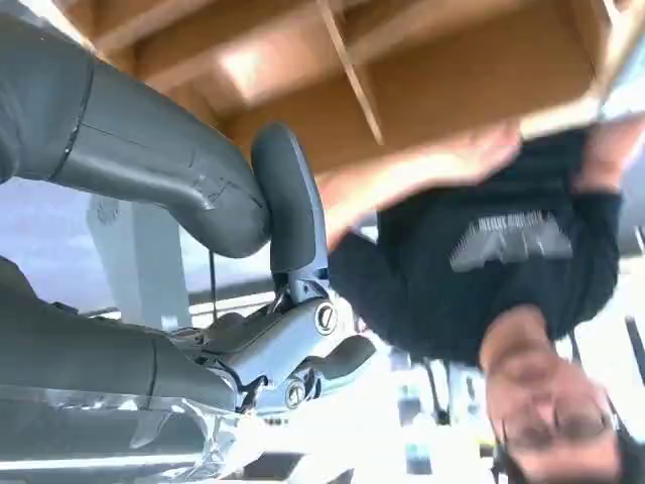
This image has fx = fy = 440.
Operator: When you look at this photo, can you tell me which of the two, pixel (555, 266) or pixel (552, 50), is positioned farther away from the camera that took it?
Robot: Pixel (555, 266).
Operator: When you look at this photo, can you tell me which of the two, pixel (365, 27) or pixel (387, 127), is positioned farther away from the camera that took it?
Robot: Pixel (387, 127).
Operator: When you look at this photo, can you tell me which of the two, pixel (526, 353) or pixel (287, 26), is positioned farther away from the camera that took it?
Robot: Pixel (526, 353).
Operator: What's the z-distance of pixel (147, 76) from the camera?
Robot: 20.1 centimetres.
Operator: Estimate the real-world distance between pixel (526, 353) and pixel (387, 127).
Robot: 61.9 centimetres.
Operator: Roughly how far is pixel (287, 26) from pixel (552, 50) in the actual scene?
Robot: 12.5 centimetres.
